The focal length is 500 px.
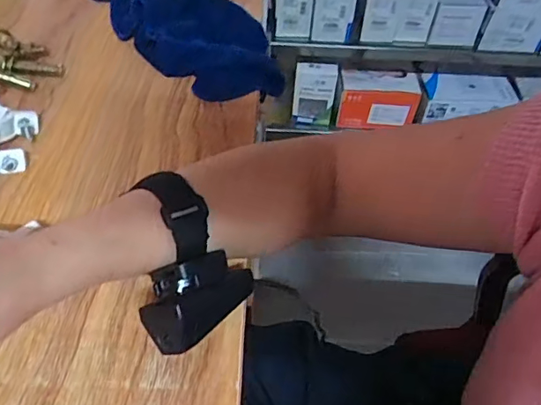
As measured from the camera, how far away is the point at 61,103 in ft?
1.473

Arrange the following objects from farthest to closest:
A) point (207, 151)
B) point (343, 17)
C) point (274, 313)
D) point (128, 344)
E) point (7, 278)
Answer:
point (274, 313), point (343, 17), point (207, 151), point (128, 344), point (7, 278)

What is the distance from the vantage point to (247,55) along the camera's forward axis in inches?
18.91

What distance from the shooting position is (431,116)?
1.042 m

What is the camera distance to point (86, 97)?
1.500ft

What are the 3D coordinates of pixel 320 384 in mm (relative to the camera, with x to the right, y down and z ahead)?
(59, 215, 590)

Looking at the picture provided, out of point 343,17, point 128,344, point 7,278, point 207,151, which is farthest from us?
point 343,17

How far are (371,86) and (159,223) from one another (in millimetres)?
851

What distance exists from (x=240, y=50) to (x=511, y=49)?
0.685 metres

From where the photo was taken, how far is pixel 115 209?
0.897 feet

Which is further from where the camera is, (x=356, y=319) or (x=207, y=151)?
(x=356, y=319)

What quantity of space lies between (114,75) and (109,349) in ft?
0.924

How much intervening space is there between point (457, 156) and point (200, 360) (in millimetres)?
200

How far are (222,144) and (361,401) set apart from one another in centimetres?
35.0

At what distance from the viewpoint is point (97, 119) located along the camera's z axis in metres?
0.440

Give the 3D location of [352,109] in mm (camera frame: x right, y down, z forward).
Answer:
(176, -199, 1068)

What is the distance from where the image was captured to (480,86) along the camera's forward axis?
105.1cm

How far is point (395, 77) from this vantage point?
1059 millimetres

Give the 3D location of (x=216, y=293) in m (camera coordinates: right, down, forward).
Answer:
(-0.032, 0.053, 0.291)

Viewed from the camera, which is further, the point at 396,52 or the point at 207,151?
the point at 396,52

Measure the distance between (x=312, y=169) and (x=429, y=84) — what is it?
2.681ft

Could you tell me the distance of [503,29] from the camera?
0.904 m

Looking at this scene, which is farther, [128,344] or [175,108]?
[175,108]
